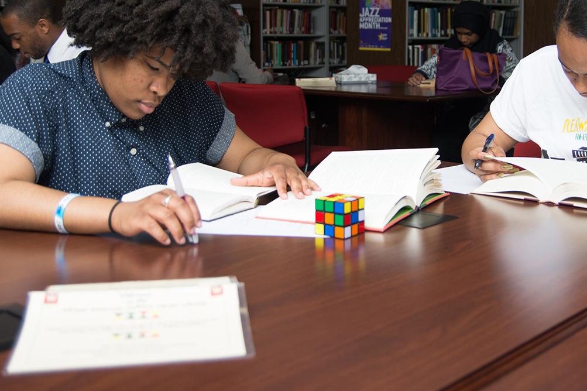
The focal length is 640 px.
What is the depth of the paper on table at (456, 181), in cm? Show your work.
Edges: (441, 181), (482, 182)
Actual size ≈ 10.1 cm
Size in the image = √((482 - 441)² + (182 - 181)²) = 41 px
Distance = focal length · actual size / size in the image = 640 · 10.1 / 41 = 157.7 cm
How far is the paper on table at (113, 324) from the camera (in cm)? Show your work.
Edges: (19, 331), (248, 315)
Actual size ≈ 24.0 cm
Size in the image = √((248 - 19)² + (331 - 315)²) = 230 px
Distance = focal length · actual size / size in the image = 640 · 24.0 / 230 = 66.8 cm
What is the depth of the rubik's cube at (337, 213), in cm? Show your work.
Edges: (315, 215), (364, 215)
Actual size ≈ 8.2 cm
Size in the image = 364 - 315 = 49 px
Distance = focal length · actual size / size in the image = 640 · 8.2 / 49 = 107.1 cm
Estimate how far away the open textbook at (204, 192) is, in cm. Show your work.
Edges: (122, 199), (275, 188)
Actual size ≈ 30.0 cm
Size in the image = √((275 - 122)² + (199 - 188)²) = 153 px
Distance = focal length · actual size / size in the image = 640 · 30.0 / 153 = 125.5 cm
